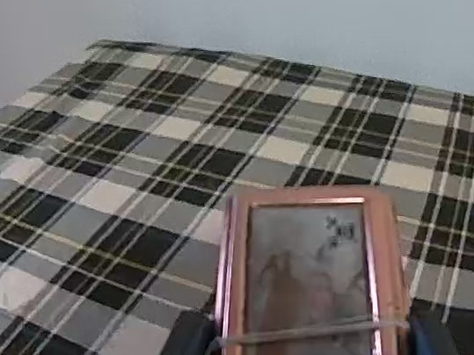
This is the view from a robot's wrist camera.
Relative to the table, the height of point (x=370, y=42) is 2.2 centimetres.
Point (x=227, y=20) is 2.5 centimetres above the table.
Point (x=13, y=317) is 0.0 centimetres above the table.
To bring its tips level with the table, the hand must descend 5.1 centimetres.
